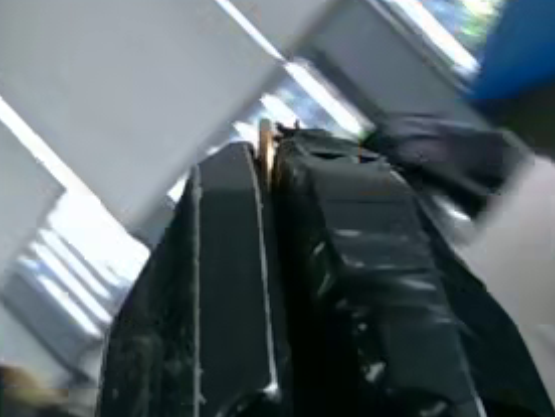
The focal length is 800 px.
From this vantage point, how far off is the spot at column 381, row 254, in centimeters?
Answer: 6.8 centimeters.
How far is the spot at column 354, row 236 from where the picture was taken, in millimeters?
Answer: 69 millimeters.
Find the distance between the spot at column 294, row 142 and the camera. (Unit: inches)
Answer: 3.4 inches.
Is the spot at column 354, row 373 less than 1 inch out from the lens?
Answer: No.
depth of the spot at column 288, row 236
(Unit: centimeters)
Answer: 7.6 centimeters.
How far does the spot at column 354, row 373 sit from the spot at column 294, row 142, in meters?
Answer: 0.032 meters.
